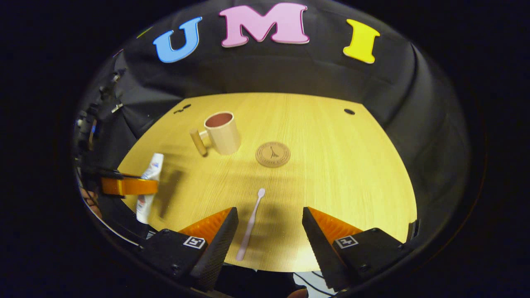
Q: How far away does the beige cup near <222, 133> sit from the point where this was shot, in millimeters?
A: 297 mm.
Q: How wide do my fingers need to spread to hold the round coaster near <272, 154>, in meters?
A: 0.090 m.
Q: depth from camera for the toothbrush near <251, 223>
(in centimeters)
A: 21.7 cm.
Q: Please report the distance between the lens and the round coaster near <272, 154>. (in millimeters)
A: 340 mm.
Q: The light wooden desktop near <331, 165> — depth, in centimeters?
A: 30.0 cm.
